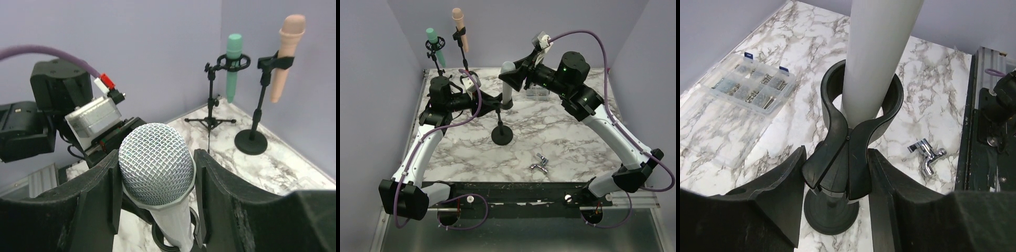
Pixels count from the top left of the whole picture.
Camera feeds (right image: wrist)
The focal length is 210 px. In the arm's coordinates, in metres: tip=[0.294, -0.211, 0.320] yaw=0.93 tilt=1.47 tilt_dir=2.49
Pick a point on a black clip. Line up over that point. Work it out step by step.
Black clip: at (848, 152)
Where the gripper would land: (840, 154)
Error right in the image ≈ 0.004 m
Error up in the image ≈ -0.009 m
Image right, in the arm's axes = (cos(yaw), sin(yaw)) = (cos(0.93), sin(0.93)) = (0.598, 0.802)
Image up, in the arm's axes = (-sin(yaw), cos(yaw)) = (-0.802, 0.598)
Move = error right × image right + error up × image up = 0.004 × (0.598, 0.802) + (-0.009) × (-0.802, 0.598) = (0.010, -0.002) m
New position = tip + move = (0.294, -0.211) + (0.010, -0.002) = (0.304, -0.213) m
Distance to move = √(0.010² + (-0.002)²) = 0.010 m
Lined up to begin with (within 0.02 m)? 0.010 < 0.02, so yes
